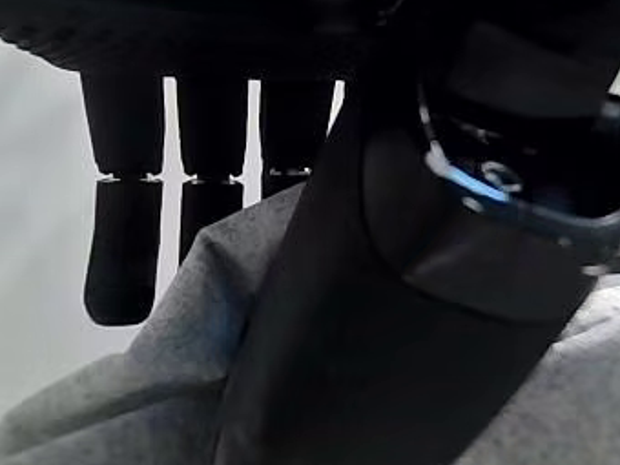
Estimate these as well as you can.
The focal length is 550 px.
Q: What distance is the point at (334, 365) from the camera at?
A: 7.5 centimetres.
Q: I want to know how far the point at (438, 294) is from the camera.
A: 6.5 centimetres.
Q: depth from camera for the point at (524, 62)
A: 6.2 centimetres.
